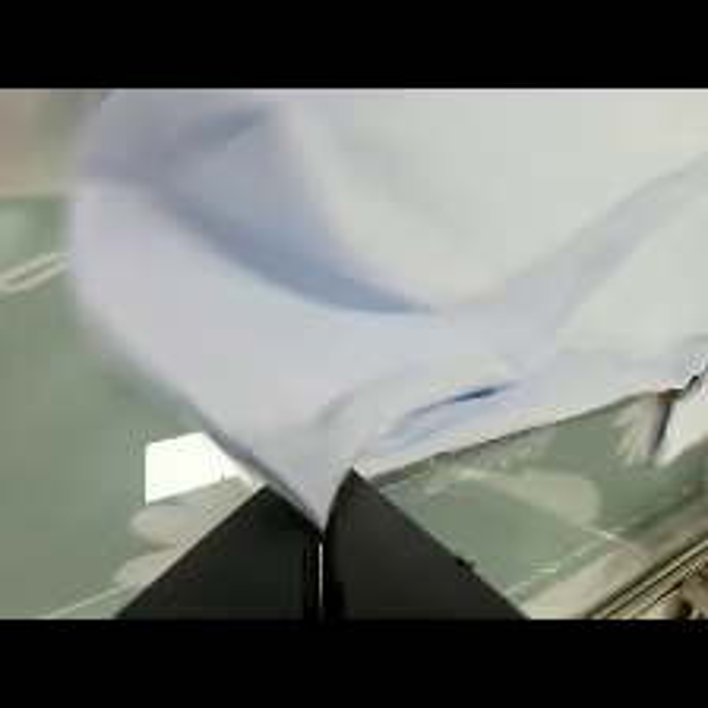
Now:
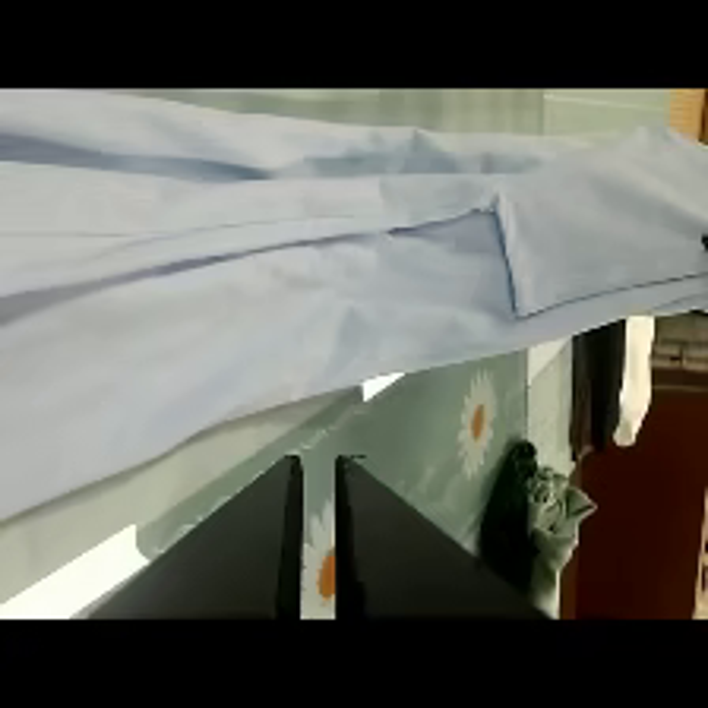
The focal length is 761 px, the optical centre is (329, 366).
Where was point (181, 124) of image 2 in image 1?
out of view
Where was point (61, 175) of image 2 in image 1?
out of view
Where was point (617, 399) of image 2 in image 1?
out of view
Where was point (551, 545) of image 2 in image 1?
out of view
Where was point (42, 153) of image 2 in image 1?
out of view
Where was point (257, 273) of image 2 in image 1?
out of view
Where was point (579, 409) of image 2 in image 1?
out of view
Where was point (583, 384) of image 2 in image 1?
out of view
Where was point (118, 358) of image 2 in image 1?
out of view
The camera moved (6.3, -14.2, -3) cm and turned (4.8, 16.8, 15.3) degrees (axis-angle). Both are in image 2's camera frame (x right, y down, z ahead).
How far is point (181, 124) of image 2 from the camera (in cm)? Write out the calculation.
Match in image 1: out of view, so can't triangulate
Estimated depth ≈ 36.1 cm
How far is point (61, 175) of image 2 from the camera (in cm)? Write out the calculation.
Match in image 1: out of view, so can't triangulate
Estimated depth ≈ 30.6 cm
